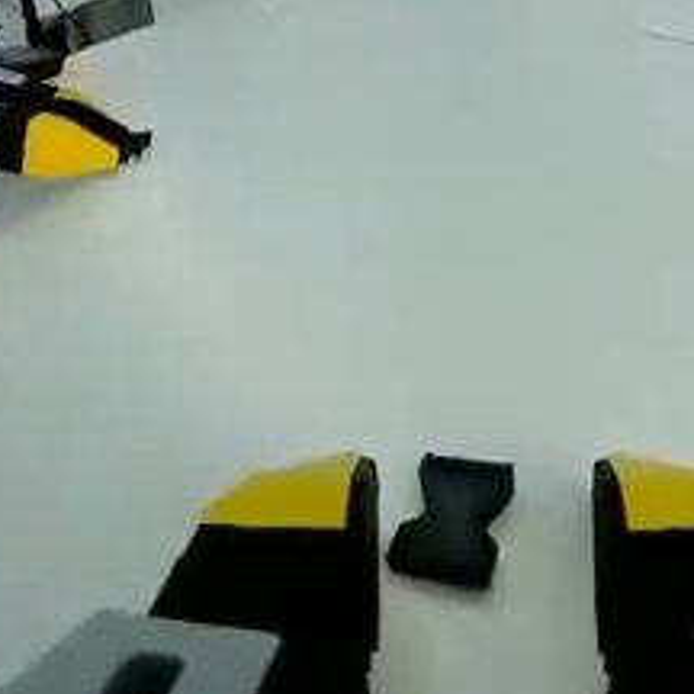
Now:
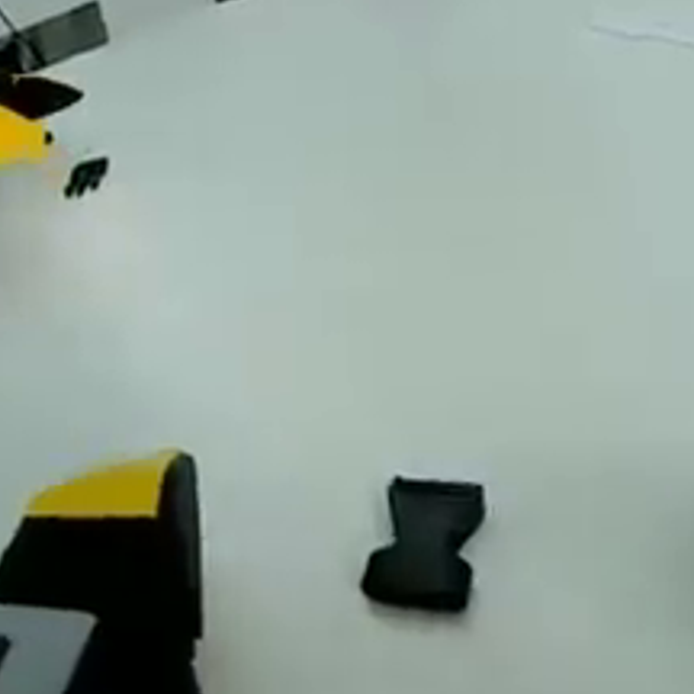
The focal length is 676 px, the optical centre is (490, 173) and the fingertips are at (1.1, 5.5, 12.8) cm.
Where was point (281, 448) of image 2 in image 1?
[315, 422]
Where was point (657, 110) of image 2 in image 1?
out of view
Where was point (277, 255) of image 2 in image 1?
[326, 232]
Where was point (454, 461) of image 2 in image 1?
[482, 441]
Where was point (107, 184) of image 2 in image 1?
[149, 158]
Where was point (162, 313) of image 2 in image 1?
[207, 287]
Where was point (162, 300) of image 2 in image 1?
[207, 275]
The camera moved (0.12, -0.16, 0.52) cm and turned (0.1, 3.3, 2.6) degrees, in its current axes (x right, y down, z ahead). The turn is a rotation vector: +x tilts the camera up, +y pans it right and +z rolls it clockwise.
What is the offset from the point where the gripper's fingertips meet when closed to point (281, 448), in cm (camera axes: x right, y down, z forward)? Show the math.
Match in image 1: (315, 422)
Lens distortion: too large to triangulate
Depth: about 14.5 cm
Right of the camera: about -4.9 cm
Down from the camera: about 6.5 cm
From the fingertips = (right, down, depth) - fingertips = (-4.9, 6.5, 14.5) - (1.1, 5.5, 12.8) = (-6.0, 1.0, 1.7) cm
Between the fingers? no
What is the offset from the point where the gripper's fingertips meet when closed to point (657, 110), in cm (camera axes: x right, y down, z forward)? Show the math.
Match in image 1: out of view, so can't triangulate
Depth: about 29.7 cm
Right of the camera: about 7.5 cm
Down from the camera: about -2.8 cm
From the fingertips = (right, down, depth) - fingertips = (7.5, -2.8, 29.7) - (1.1, 5.5, 12.8) = (6.4, -8.3, 16.9) cm
Between the fingers? no
